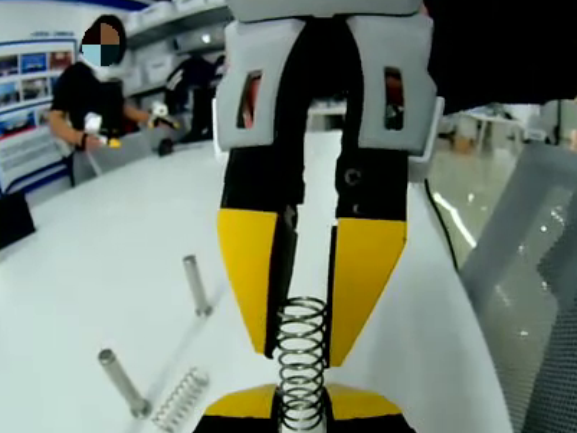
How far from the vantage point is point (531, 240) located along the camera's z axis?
8.42 inches

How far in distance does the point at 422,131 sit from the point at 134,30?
120.59 inches

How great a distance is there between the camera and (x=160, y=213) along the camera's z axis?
0.557 metres

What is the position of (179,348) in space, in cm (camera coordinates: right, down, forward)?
(-9.2, 10.9, 22.6)

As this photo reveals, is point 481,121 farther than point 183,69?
Yes

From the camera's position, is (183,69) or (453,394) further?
(183,69)

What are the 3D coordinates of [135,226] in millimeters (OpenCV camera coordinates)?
(-275, 14, 502)

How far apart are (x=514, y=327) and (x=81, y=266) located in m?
0.538

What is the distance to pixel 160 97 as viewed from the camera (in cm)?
254.6

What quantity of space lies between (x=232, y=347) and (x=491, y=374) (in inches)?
8.07

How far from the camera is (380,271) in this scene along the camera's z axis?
8.2cm

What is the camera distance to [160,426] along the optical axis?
0.150 m

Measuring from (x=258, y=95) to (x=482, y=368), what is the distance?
0.755ft

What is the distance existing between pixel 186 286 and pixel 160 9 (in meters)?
2.778

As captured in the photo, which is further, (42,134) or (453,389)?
(42,134)

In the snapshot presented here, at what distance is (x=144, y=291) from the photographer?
0.309 metres

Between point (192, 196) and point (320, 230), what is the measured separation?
34.1cm

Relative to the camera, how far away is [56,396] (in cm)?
16.4

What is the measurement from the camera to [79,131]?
1.167 meters

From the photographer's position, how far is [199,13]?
2.031 meters

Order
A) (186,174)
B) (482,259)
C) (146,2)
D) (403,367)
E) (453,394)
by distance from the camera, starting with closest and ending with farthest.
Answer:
(453,394), (403,367), (482,259), (186,174), (146,2)

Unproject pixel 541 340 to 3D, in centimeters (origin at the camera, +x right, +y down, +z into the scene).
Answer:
(20.5, 9.4, 16.7)

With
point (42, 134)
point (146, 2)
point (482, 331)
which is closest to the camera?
point (482, 331)
